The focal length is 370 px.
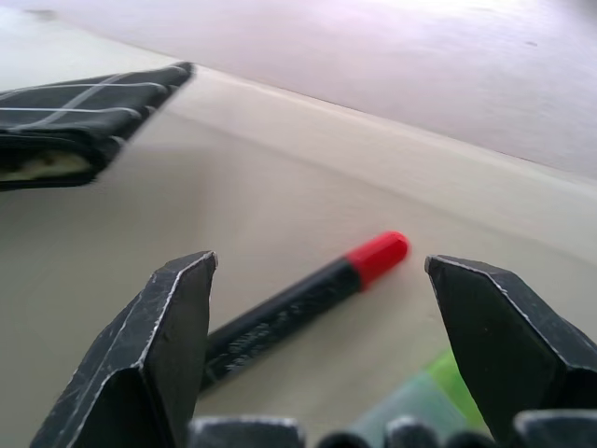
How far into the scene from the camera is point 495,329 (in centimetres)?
7.1

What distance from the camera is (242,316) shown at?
13.6 cm

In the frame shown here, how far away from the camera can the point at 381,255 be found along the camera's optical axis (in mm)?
145

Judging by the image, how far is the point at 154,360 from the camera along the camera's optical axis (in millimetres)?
58

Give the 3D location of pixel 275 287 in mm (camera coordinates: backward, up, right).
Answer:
(-147, -25, -7)

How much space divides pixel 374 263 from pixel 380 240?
12 mm

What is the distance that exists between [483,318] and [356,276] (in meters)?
0.068

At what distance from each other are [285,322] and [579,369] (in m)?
0.092

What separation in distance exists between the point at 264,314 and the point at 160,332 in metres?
0.076

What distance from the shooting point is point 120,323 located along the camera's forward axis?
0.205 feet

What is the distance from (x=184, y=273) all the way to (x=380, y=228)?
4.05 inches

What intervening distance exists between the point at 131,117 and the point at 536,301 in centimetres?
14.7

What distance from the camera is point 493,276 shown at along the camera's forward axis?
0.243ft

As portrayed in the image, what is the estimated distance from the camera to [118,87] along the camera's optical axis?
0.564 feet

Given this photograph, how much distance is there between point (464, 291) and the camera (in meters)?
0.083

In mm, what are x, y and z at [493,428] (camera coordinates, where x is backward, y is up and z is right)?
(-71, -40, 39)

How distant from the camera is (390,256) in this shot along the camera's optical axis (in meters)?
0.145

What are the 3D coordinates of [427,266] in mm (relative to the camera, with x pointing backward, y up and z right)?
(-104, -12, 38)
